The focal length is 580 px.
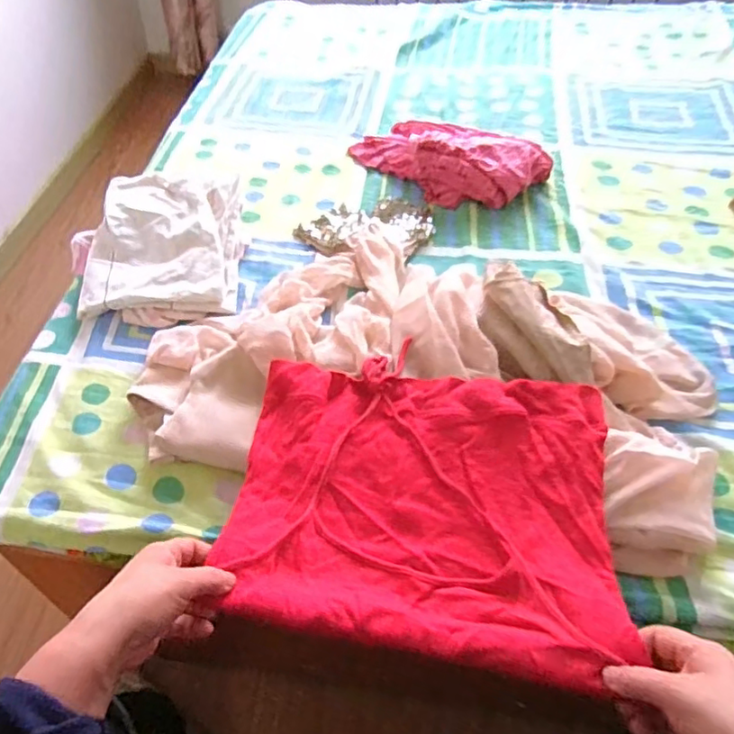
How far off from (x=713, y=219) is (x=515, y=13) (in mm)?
812

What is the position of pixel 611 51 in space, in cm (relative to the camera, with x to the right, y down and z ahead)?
(49.0, -63.6, 132.6)

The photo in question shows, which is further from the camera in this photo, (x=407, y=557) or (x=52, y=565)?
(x=52, y=565)

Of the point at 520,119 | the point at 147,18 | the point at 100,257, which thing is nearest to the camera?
the point at 100,257

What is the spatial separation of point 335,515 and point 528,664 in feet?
0.670

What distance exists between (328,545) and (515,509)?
18.0 centimetres

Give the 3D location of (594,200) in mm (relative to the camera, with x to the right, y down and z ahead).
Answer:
(338, -246, 958)

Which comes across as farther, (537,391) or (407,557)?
(537,391)

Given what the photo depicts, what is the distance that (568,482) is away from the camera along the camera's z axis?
566mm

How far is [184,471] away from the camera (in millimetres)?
589

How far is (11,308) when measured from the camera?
1.437 metres

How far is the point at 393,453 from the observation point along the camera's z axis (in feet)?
1.942

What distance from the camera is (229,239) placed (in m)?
0.805

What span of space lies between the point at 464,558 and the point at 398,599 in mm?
73

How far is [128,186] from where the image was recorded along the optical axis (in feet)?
2.794

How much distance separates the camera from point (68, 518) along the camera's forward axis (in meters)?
0.551

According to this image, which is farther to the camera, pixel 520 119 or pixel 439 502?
pixel 520 119

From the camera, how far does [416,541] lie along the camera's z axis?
0.547 meters

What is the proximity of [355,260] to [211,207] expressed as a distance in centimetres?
21.7

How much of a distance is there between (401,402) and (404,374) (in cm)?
6.5

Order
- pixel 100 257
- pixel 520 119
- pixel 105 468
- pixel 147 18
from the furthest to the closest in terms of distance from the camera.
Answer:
pixel 147 18
pixel 520 119
pixel 100 257
pixel 105 468

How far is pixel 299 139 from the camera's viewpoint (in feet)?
3.598

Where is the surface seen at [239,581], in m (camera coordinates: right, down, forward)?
(-0.108, 0.181, 0.466)
